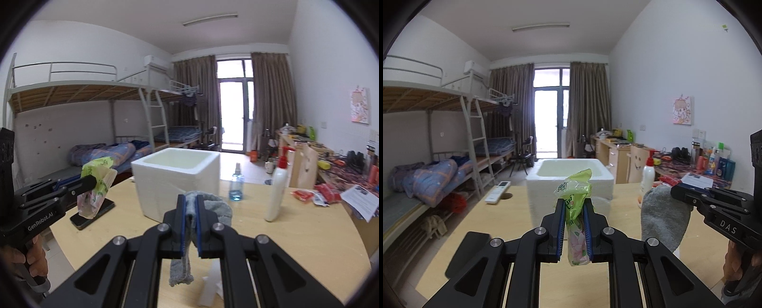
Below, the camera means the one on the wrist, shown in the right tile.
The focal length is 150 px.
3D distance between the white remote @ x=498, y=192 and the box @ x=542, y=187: 13.2 in
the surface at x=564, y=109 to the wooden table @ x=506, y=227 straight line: 145.2 in
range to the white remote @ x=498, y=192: 20.0 in
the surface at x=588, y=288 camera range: 7.4 in
